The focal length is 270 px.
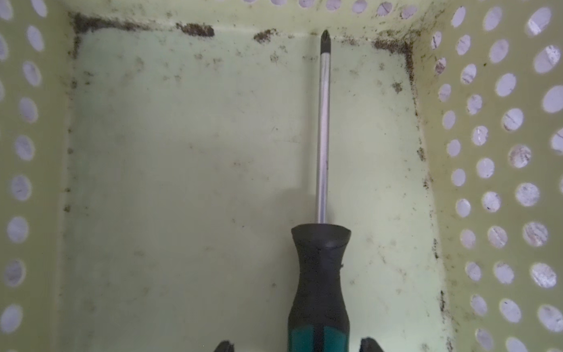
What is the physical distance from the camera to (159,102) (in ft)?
0.455

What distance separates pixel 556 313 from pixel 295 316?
94 mm

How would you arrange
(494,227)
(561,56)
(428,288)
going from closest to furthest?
1. (561,56)
2. (494,227)
3. (428,288)

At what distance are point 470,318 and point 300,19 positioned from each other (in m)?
0.163

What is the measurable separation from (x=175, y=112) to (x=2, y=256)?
0.081 metres

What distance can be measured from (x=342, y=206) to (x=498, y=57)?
0.087 meters

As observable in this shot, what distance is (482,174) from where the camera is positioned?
0.114 meters

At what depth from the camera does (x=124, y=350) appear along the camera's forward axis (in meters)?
0.114

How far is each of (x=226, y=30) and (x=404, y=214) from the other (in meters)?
0.131

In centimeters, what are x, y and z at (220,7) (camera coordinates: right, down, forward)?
(-2.9, -7.6, 14.0)

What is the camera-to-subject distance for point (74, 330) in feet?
0.373

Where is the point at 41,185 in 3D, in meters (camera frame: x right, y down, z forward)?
(-0.096, 0.004, 0.116)

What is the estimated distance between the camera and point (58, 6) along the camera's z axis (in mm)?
130

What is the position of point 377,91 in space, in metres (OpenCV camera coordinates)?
(0.054, -0.044, 0.153)

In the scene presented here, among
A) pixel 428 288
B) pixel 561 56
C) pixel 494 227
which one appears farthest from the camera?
pixel 428 288

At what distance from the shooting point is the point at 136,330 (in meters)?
0.116

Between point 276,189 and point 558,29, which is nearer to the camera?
point 558,29

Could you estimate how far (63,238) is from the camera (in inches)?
4.74

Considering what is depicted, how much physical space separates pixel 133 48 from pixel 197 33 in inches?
1.26

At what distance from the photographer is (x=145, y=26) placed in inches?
5.69

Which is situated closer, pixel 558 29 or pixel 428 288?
pixel 558 29

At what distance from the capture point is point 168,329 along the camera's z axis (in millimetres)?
118

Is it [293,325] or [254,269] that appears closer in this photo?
[293,325]
